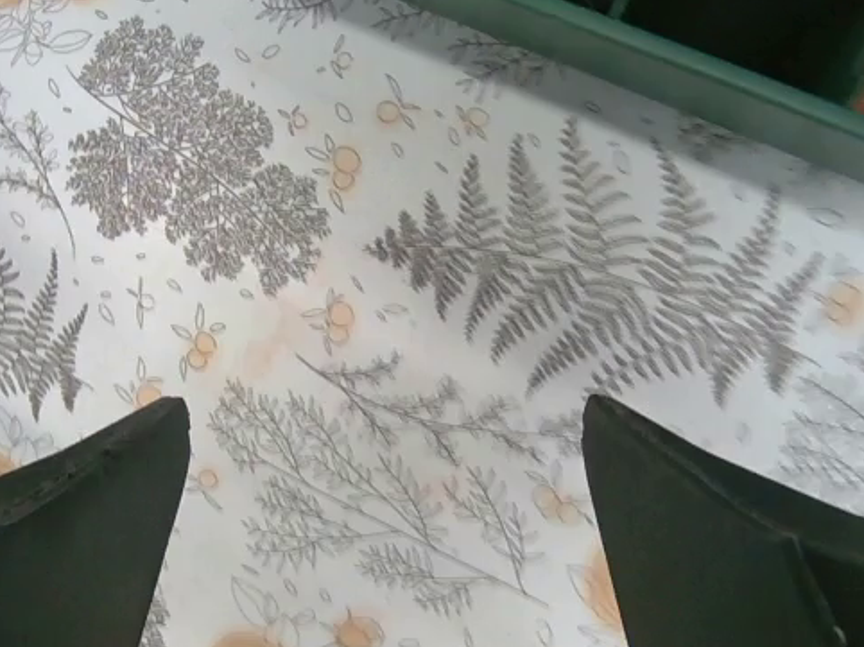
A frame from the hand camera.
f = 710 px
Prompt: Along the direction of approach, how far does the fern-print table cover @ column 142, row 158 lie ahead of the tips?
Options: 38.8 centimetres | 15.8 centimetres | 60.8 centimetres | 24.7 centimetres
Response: 15.8 centimetres

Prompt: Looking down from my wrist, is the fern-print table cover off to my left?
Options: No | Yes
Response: Yes

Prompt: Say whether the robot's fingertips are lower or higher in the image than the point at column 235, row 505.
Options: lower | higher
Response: higher

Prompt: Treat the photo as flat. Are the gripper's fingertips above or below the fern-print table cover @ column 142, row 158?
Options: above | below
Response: below

